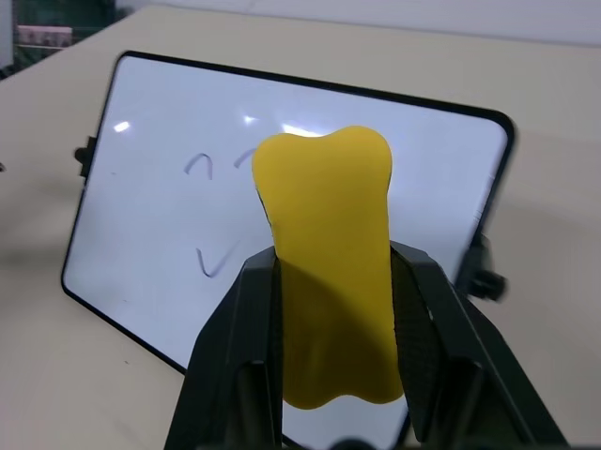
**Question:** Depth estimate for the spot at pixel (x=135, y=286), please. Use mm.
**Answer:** roughly 266 mm

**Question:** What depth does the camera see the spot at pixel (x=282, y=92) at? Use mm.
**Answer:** roughly 223 mm

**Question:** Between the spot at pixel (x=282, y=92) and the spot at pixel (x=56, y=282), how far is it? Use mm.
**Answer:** roughly 260 mm

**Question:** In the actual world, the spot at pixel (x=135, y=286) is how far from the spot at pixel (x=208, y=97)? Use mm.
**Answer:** roughly 142 mm

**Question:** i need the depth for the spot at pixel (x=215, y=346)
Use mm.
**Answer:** roughly 64 mm

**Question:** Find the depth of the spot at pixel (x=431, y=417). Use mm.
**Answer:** roughly 69 mm

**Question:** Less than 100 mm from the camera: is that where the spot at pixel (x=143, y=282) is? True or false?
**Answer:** false

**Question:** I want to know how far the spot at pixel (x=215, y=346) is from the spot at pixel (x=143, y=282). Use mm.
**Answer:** roughly 221 mm

